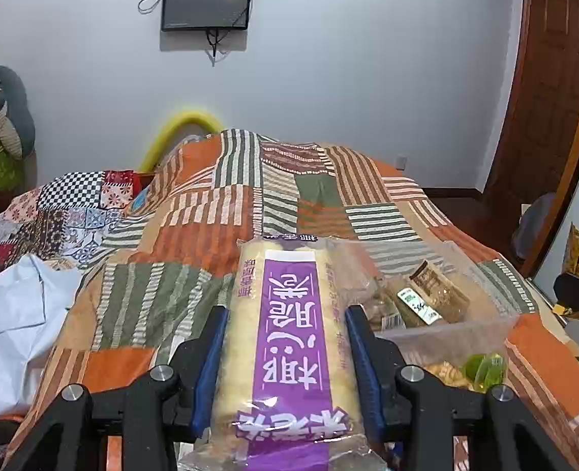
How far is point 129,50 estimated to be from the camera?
1130 millimetres

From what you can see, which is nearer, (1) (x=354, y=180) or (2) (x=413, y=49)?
(1) (x=354, y=180)

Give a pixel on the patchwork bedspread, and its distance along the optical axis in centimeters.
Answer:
(207, 232), 51.8 centimeters

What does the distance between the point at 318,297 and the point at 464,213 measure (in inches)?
88.53

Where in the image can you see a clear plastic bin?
(451, 328)

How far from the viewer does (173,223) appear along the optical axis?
0.539 m

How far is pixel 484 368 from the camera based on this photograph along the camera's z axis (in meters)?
0.239

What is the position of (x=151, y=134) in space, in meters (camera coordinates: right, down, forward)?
(-0.689, -0.505, 1.393)

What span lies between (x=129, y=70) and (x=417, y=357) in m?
1.552

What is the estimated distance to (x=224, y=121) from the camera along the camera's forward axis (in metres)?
1.472

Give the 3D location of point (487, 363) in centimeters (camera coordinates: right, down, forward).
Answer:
(19.3, 12.5, 24.1)

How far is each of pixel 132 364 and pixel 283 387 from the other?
0.866 feet

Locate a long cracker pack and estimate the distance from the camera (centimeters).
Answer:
(288, 354), 9.0 centimeters

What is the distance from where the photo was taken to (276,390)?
78mm

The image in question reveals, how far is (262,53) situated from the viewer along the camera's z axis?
1.320 m

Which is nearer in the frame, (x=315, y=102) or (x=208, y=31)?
(x=208, y=31)

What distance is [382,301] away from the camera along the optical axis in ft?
1.006

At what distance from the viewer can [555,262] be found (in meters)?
1.051

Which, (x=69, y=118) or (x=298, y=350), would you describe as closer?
(x=298, y=350)

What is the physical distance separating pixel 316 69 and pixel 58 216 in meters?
1.332
